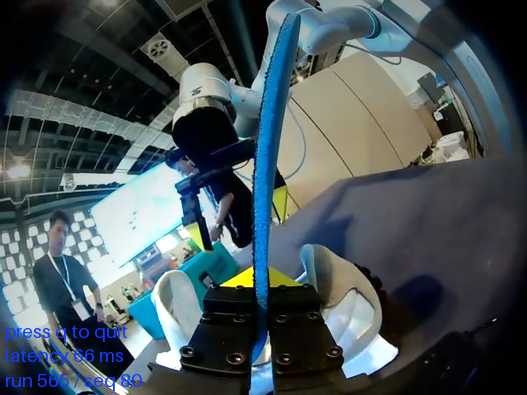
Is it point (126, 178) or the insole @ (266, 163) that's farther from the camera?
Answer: point (126, 178)
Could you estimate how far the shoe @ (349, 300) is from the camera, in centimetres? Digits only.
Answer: 8.1
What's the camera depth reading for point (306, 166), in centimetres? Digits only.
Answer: 208.8
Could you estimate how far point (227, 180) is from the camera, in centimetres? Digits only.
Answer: 22.8
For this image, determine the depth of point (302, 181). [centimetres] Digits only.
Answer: 213.6
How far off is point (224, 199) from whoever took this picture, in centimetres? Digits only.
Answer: 22.9
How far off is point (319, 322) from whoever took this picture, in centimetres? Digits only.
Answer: 6.2
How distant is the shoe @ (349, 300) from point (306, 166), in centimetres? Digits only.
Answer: 212.4
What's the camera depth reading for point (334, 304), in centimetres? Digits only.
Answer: 7.9
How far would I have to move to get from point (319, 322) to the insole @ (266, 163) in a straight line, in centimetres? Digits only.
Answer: 7.3
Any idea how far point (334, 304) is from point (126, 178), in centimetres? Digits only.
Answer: 761.5
